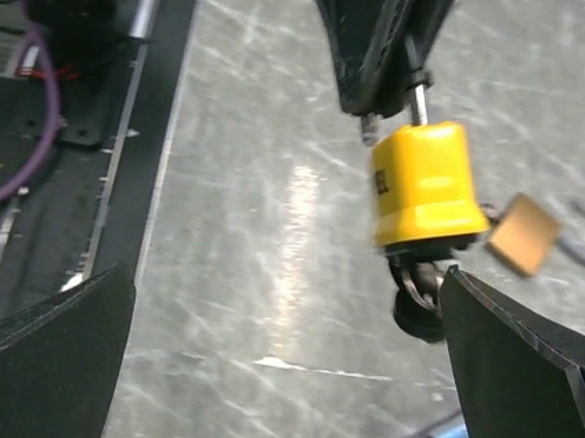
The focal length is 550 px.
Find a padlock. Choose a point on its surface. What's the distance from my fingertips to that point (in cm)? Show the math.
Where the fingertips would meet: pixel (285, 284), depth ≈ 14.9 cm
Padlock: pixel (526, 232), depth ≈ 49.9 cm
Forward = object depth - fingertip depth = 49.9 - 14.9 = 35.0 cm
Right of the fingertips ≈ 20.9 cm
Down from the fingertips ≈ -0.4 cm
Straight-line distance = sqrt(forward^2 + right^2 + down^2) = sqrt(35.0^2 + 20.9^2 + (-0.4)^2) = 40.8 cm
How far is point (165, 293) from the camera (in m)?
0.428
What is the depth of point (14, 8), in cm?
46.7
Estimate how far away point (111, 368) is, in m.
0.134
